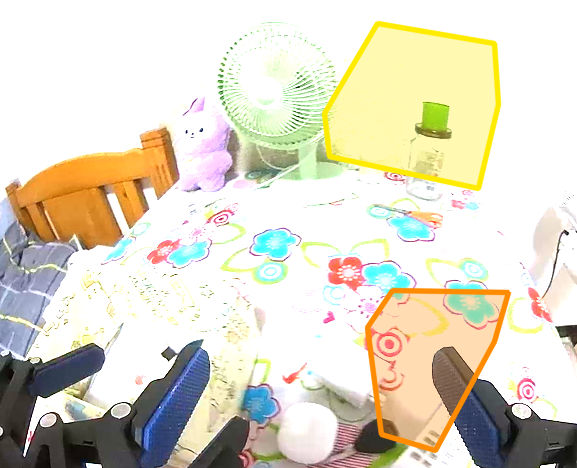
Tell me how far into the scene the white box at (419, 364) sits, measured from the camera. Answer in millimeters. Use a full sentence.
The white box at (419, 364) lies at roughly 223 mm from the camera.
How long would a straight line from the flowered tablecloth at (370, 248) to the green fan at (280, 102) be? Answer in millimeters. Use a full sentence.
The distance separating the flowered tablecloth at (370, 248) and the green fan at (280, 102) is roughly 250 mm.
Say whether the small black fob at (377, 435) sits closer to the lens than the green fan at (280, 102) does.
yes
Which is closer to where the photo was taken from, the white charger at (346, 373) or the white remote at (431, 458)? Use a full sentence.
From the camera's viewpoint, the closer of the white charger at (346, 373) and the white remote at (431, 458) is the white remote.
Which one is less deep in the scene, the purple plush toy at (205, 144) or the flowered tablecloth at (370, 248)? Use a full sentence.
Of the purple plush toy at (205, 144) and the flowered tablecloth at (370, 248), nearest the camera position is the flowered tablecloth.
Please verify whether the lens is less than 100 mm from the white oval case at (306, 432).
no
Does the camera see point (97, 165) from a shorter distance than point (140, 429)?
no
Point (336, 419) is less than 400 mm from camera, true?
yes
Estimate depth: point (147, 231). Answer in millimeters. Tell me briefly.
Measured from the camera, point (147, 231) is 520 mm away.
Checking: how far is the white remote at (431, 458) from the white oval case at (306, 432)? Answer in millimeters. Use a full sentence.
The distance separating the white remote at (431, 458) and the white oval case at (306, 432) is roughly 103 mm.
